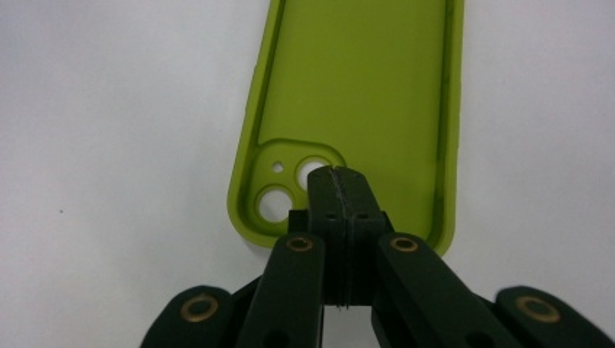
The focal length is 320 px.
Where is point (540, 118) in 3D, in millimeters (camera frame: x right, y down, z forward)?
(91, -22, 122)

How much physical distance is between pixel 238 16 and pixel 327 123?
65 millimetres

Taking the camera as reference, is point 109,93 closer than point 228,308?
No

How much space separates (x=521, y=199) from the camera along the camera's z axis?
0.377 ft

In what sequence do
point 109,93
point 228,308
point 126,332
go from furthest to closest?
1. point 109,93
2. point 126,332
3. point 228,308

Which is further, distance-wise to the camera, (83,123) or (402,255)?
(83,123)

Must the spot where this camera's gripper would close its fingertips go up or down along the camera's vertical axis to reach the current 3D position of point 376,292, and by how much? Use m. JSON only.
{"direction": "down", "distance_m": 0.021}

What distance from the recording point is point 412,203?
0.375 ft

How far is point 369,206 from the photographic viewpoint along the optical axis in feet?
0.25

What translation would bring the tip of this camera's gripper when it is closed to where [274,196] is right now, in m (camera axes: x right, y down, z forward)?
(-0.021, 0.002, 0.007)

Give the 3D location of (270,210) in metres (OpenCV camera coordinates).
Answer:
(-0.013, 0.014, 0.118)

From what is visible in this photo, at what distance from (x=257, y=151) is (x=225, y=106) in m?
0.02

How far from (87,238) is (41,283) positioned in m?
0.02

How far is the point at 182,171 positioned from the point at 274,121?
0.136 feet

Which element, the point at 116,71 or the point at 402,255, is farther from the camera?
the point at 116,71

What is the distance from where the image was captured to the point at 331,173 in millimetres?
96

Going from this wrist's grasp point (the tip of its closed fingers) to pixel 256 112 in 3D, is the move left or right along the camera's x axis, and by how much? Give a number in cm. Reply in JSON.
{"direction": "left", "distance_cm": 2.8}

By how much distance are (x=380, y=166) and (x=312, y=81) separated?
44mm

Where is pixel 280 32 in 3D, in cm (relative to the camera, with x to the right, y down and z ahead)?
(-1.1, -6.0, 13.3)

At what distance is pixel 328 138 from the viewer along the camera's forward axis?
12.1cm

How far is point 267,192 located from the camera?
119 millimetres

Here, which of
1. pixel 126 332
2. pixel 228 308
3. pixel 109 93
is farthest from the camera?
pixel 109 93

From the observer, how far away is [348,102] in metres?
0.12

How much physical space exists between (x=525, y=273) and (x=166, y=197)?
0.13 meters

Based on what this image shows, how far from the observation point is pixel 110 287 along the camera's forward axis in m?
0.11

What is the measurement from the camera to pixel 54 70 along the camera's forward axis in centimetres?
13.6

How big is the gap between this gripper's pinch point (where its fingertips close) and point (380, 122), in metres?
0.03
